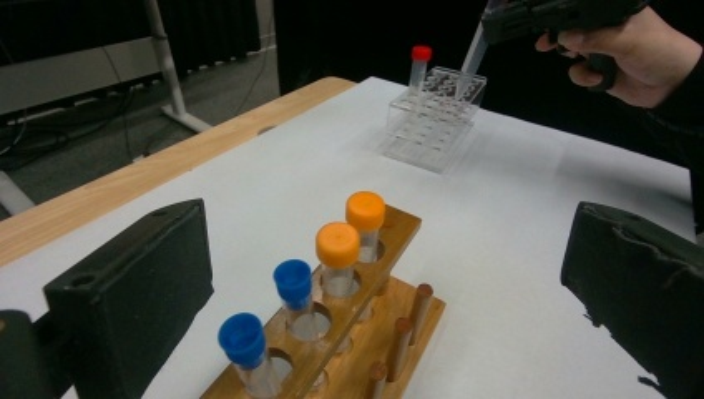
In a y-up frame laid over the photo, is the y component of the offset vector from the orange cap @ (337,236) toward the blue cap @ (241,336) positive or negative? negative
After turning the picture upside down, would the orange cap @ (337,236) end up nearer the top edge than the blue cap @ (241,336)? no
